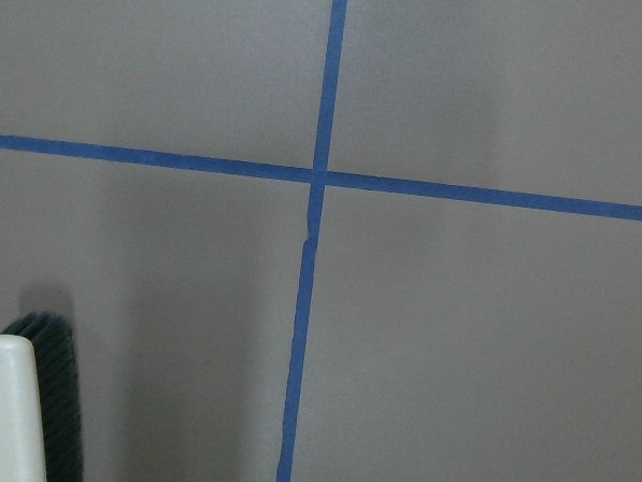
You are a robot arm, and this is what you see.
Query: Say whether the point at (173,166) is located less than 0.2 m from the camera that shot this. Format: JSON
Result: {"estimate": false}
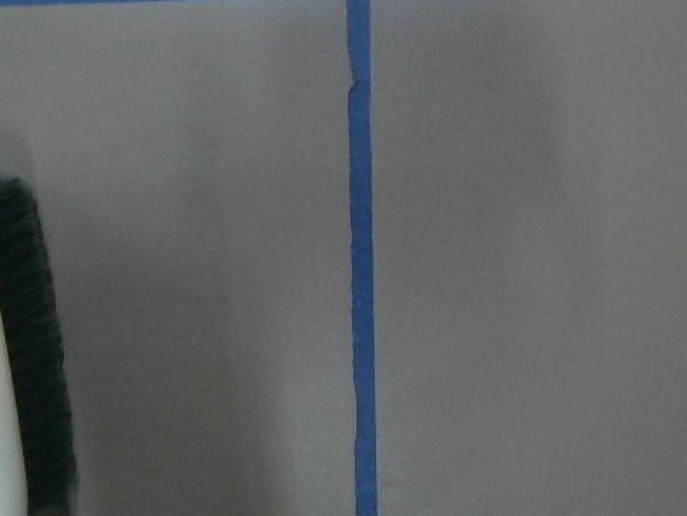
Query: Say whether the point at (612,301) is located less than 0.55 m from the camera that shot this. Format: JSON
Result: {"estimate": true}
